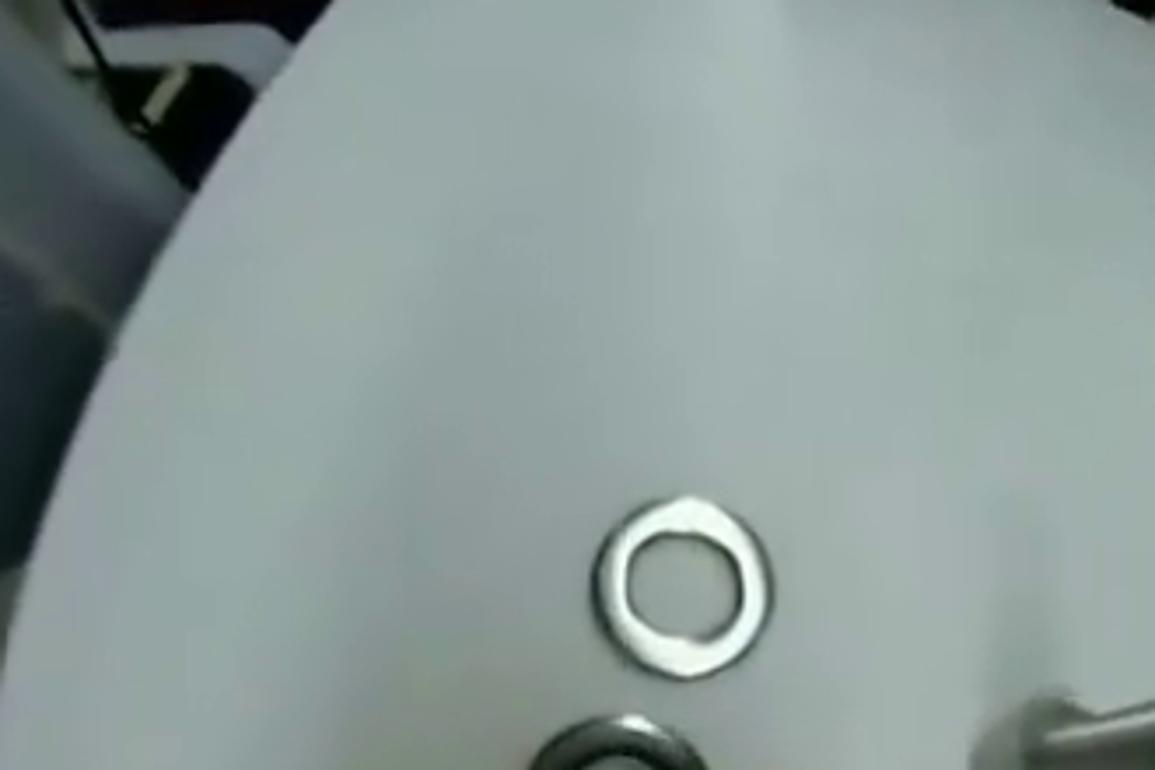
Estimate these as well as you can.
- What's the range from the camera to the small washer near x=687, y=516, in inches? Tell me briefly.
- The z-distance from the camera to the small washer near x=687, y=516 is 6 in.
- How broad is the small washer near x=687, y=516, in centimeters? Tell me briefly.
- The width across the small washer near x=687, y=516 works out to 3 cm.
